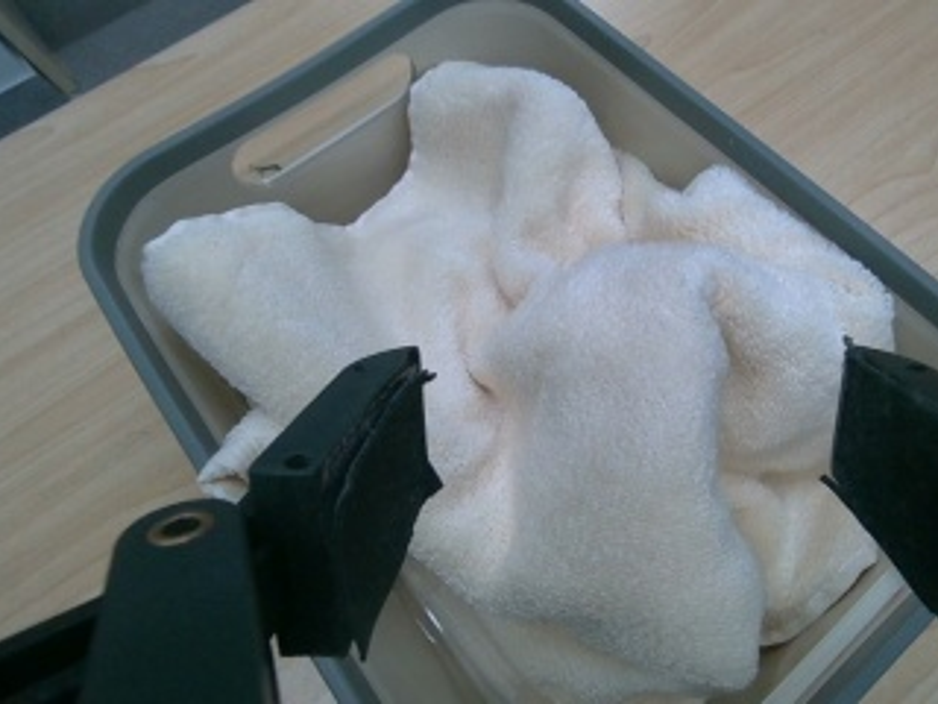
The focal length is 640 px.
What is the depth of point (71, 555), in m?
0.25
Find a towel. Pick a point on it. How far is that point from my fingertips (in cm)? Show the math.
Where the fingertips would meet: pixel (623, 388), depth: about 11.2 cm
Towel: pixel (628, 312), depth: about 17.0 cm
Forward = object depth - fingertip depth = 17.0 - 11.2 = 5.8 cm
Right of the fingertips: about 0.7 cm
Down from the fingertips: about -1.7 cm
Straight-line distance = sqrt(forward^2 + right^2 + down^2) = sqrt(5.8^2 + 0.7^2 + (-1.7)^2) = 6.1 cm
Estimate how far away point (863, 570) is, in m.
0.20
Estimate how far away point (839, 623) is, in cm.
17.6
